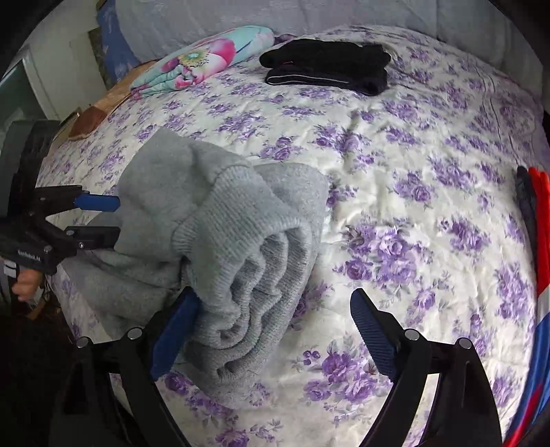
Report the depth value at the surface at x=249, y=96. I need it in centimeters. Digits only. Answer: 35.1
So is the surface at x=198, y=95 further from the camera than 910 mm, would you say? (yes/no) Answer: No
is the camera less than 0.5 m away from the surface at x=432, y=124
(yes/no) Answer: Yes
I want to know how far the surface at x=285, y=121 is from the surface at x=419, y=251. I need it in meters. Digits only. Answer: 0.237
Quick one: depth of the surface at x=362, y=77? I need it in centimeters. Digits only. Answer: 31.3
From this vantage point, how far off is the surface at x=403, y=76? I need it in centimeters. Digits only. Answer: 36.1
